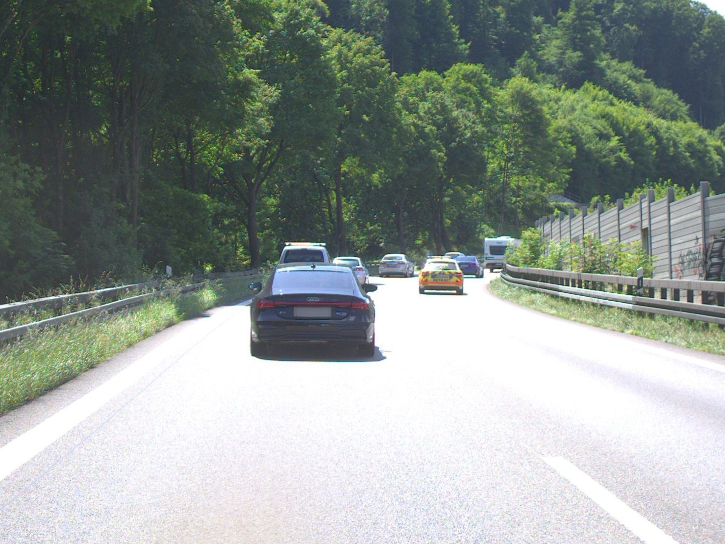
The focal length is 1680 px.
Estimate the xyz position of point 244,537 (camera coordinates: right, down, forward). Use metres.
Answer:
(-0.63, 1.41, 8.99)

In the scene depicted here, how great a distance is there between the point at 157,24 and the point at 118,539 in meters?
48.6

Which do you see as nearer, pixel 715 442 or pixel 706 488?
pixel 706 488

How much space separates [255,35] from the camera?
5935cm

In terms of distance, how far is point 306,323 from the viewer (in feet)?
78.2

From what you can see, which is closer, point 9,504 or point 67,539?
point 67,539

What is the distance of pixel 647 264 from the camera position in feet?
133

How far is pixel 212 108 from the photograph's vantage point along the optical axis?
7200 cm

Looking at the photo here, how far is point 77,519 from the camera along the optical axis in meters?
9.50

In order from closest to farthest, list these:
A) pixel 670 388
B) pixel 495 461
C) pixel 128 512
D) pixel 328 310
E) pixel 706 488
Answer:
pixel 128 512
pixel 706 488
pixel 495 461
pixel 670 388
pixel 328 310

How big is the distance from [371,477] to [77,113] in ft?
187

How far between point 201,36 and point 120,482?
47526 mm

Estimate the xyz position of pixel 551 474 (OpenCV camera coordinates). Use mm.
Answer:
(1325, 1410, 11822)

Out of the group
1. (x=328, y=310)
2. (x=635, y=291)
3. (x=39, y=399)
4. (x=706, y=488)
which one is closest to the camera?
(x=706, y=488)

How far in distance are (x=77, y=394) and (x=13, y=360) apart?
7.28 feet

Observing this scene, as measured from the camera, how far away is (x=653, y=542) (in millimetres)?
8975

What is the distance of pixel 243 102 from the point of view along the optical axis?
229 ft

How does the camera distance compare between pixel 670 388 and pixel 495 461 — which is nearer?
pixel 495 461

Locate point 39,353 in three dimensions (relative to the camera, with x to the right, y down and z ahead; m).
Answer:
(-3.30, 0.83, 17.11)

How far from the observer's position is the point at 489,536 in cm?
911

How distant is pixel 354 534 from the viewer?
9.04 meters

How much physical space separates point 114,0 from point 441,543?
39553 mm

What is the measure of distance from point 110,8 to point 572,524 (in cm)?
3905
